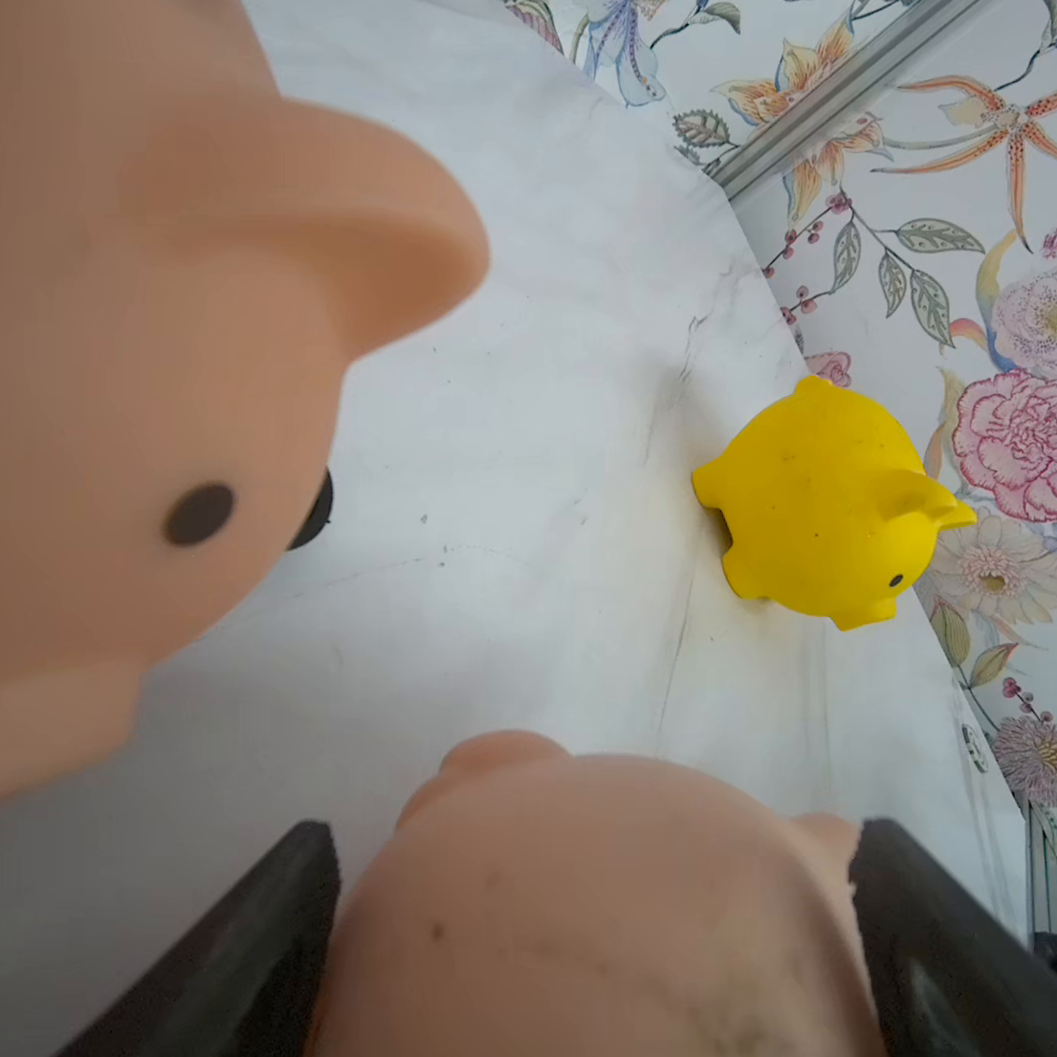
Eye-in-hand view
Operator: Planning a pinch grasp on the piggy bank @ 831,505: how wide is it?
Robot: 4.3 inches.
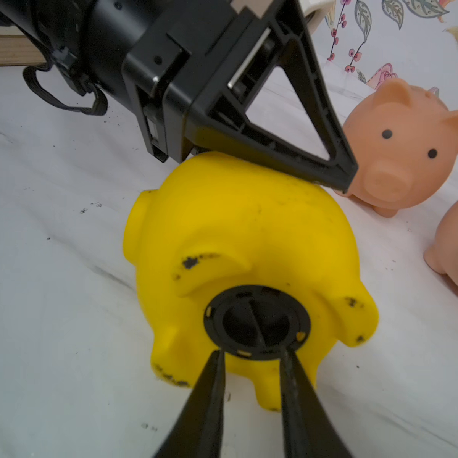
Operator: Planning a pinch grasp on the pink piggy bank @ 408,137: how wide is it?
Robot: 3.8 inches.
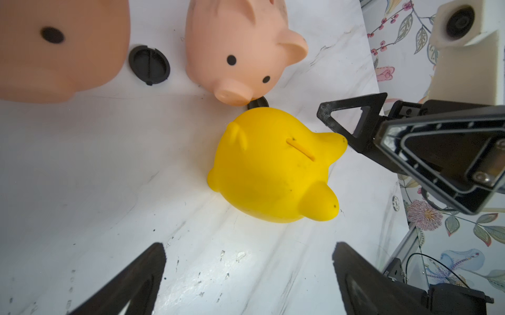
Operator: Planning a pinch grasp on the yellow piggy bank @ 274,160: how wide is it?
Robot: 3.5 inches.
